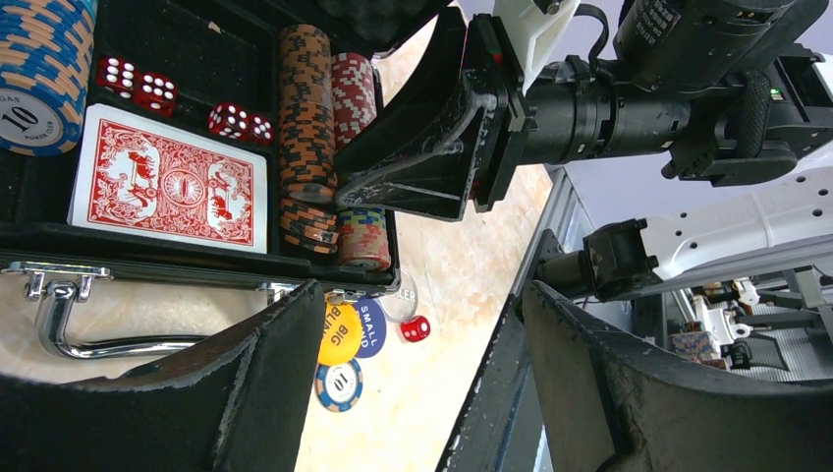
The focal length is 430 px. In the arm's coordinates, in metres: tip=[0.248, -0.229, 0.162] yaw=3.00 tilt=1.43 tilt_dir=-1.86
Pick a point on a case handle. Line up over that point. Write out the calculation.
Case handle: at (57, 319)
Spot straight below the gripper: (234, 358)
Gap right in the image ≈ -0.087 m
Gap up in the image ≈ -0.001 m
Image right, in the arm's axes = (cos(yaw), sin(yaw)) = (cos(3.00), sin(3.00)) = (-0.990, 0.141)
Image up, in the arm's axes = (-sin(yaw), cos(yaw)) = (-0.141, -0.990)
Move = gap right × image right + gap up × image up = -0.087 × (-0.990, 0.141) + (-0.001) × (-0.141, -0.990) = (0.086, -0.011) m
Target = tip + move = (0.248, -0.229) + (0.086, -0.011) = (0.334, -0.240) m
Length of the move = √(0.086² + (-0.011)²) = 0.087 m
Lined up before moving (within 0.02 m)? 0.087 ≥ 0.02, so no
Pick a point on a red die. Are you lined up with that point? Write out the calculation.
Red die: at (416, 328)
Spot straight below the gripper: (234, 358)
Gap right in the image ≈ 0.140 m
Gap up in the image ≈ 0.046 m
Image right, in the arm's axes = (cos(yaw), sin(yaw)) = (cos(3.00), sin(3.00)) = (-0.990, 0.141)
Image up, in the arm's axes = (-sin(yaw), cos(yaw)) = (-0.141, -0.990)
Move = gap right × image right + gap up × image up = 0.140 × (-0.990, 0.141) + 0.046 × (-0.141, -0.990) = (-0.145, -0.026) m
Target = tip + move = (0.248, -0.229) + (-0.145, -0.026) = (0.103, -0.255) m
Length of the move = √((-0.145)² + (-0.026)²) = 0.147 m
Lined up (within 0.02 m)? 0.147 ≥ 0.02, so no
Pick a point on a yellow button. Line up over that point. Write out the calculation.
Yellow button: at (339, 334)
Spot straight below the gripper: (234, 358)
Gap right in the image ≈ 0.067 m
Gap up in the image ≈ 0.027 m
Image right, in the arm's axes = (cos(yaw), sin(yaw)) = (cos(3.00), sin(3.00)) = (-0.990, 0.141)
Image up, in the arm's axes = (-sin(yaw), cos(yaw)) = (-0.141, -0.990)
Move = gap right × image right + gap up × image up = 0.067 × (-0.990, 0.141) + 0.027 × (-0.141, -0.990) = (-0.070, -0.017) m
Target = tip + move = (0.248, -0.229) + (-0.070, -0.017) = (0.178, -0.246) m
Length of the move = √((-0.070)² + (-0.017)²) = 0.072 m
Lined up before moving (within 0.02 m)? 0.072 ≥ 0.02, so no
